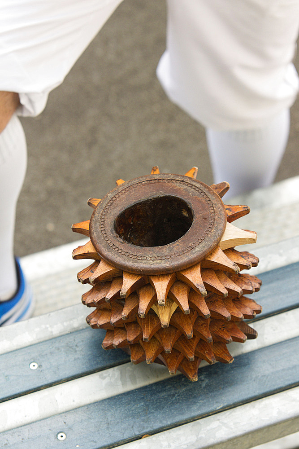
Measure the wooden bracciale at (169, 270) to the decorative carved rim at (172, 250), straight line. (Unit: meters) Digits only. 0.023
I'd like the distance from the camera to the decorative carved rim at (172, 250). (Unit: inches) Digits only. 28.1
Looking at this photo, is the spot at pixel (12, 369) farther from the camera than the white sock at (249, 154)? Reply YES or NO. NO
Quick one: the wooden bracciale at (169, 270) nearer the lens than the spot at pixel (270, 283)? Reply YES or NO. YES
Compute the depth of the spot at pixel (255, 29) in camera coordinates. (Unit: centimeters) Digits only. 99.2
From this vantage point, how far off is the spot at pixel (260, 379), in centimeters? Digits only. 78.5
